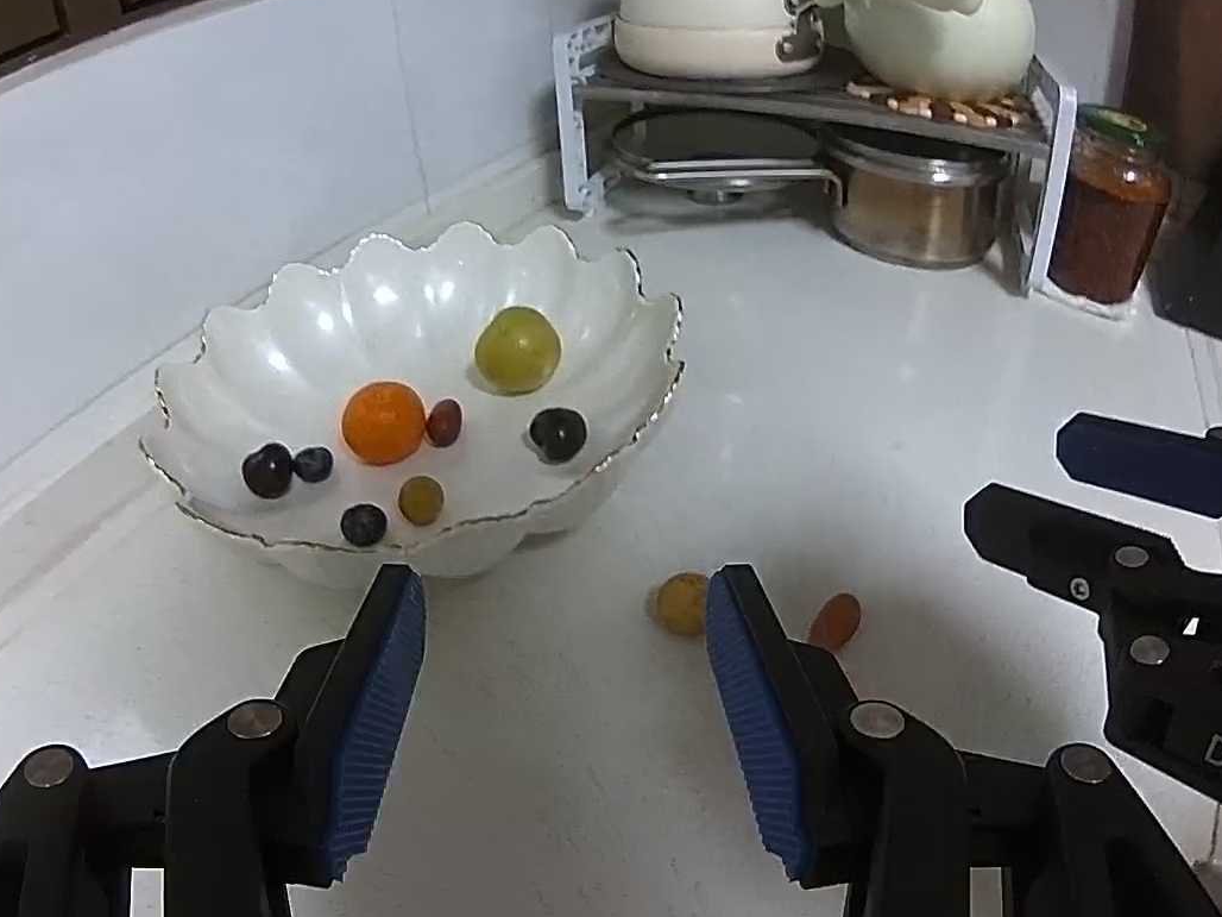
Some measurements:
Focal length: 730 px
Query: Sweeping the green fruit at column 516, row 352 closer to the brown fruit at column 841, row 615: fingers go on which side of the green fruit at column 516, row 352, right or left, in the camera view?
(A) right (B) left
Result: B
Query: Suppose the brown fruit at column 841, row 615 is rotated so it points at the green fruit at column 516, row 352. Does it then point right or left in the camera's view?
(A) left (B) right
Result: A
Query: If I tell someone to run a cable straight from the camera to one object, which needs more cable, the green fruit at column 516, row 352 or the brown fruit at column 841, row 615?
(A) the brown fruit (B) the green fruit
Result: B
